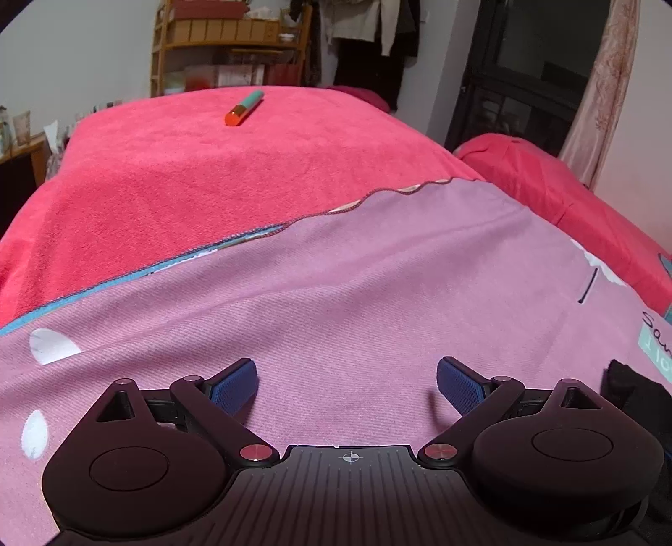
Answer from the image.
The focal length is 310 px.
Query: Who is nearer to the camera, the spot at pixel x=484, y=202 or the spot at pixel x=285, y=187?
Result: The spot at pixel x=285, y=187 is in front.
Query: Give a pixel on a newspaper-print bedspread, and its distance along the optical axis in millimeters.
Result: I can't spot any newspaper-print bedspread.
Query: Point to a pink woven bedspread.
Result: x=336, y=294
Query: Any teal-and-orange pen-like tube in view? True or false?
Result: True
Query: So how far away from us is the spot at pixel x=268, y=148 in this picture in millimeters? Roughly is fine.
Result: Maybe 245 millimetres.
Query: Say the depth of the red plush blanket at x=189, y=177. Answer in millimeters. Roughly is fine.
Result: Depth: 200 millimetres.
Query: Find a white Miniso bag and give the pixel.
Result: I can't find the white Miniso bag in this picture.
